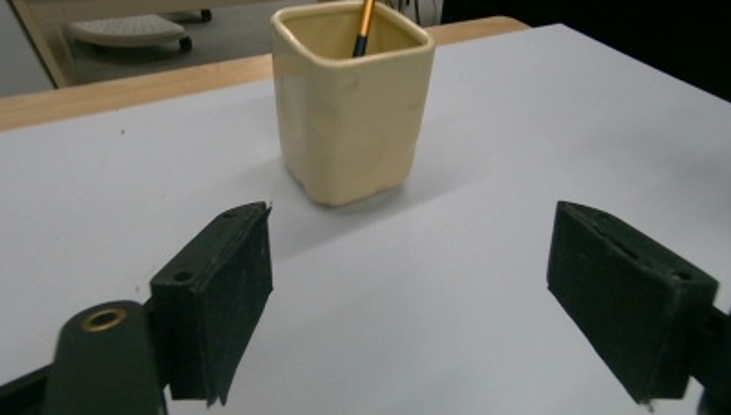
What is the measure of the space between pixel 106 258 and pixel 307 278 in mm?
121

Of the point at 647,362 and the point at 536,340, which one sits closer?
the point at 647,362

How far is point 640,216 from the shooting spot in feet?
0.981

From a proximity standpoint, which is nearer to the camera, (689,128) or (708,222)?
(708,222)

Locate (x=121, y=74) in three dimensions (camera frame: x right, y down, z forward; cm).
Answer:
(-95.5, -52.3, 154.4)

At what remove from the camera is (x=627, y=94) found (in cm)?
44.2

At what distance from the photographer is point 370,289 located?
23.7cm

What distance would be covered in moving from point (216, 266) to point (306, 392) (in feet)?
0.476

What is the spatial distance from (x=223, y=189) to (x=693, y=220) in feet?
1.167

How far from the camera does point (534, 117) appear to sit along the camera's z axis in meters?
0.389

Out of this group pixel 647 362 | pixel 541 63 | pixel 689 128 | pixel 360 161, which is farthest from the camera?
pixel 541 63

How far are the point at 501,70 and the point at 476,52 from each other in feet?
0.161

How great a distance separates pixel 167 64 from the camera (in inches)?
63.71

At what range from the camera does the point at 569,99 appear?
1.378ft

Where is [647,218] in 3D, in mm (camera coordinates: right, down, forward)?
(215, 8, 298)

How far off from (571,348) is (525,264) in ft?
0.190

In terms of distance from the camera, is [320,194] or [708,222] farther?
[708,222]

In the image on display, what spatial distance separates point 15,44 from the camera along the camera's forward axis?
105.9cm

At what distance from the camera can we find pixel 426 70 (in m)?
0.229

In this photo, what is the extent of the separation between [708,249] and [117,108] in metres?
0.507

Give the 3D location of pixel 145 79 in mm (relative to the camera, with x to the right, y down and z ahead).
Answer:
(-234, -136, 420)

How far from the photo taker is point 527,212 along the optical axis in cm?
29.2

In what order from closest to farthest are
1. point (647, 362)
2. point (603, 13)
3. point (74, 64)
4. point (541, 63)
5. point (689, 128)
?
point (647, 362) < point (689, 128) < point (541, 63) < point (603, 13) < point (74, 64)
